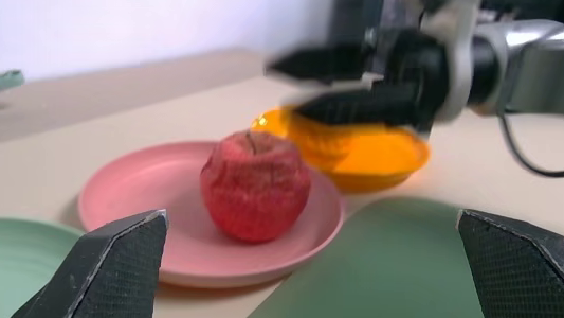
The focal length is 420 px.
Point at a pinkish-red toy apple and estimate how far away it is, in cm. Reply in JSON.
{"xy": [255, 176], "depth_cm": 28.4}
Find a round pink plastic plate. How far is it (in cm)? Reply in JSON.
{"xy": [153, 178], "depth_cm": 37.2}
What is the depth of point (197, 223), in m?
0.319
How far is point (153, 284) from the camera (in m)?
0.091
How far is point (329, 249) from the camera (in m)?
0.302
